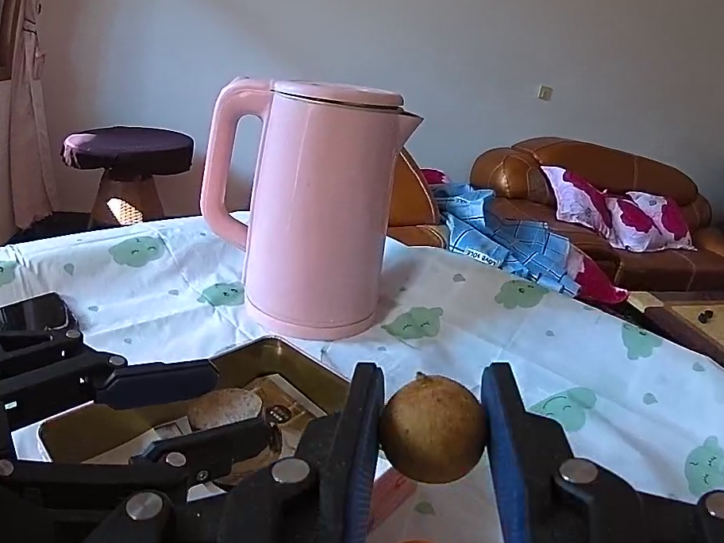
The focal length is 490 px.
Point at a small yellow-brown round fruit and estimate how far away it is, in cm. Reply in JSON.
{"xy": [433, 430], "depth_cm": 9.8}
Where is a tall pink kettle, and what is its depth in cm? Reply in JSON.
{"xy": [313, 236], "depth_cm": 42.0}
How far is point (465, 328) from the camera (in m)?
0.48
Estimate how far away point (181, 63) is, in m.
2.04
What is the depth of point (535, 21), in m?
2.67
